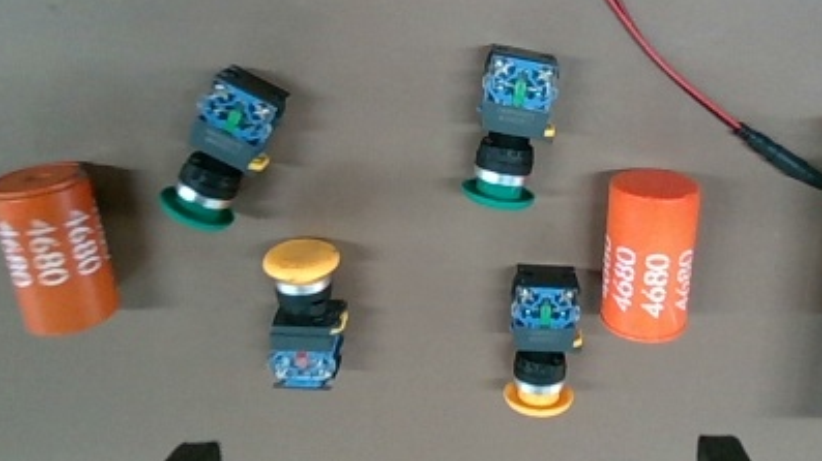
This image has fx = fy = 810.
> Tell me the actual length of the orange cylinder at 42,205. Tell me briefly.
The true length of the orange cylinder at 42,205, not its pixel size, is 0.086 m.
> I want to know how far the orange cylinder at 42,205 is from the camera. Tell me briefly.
The distance between the lens and the orange cylinder at 42,205 is 0.392 m.
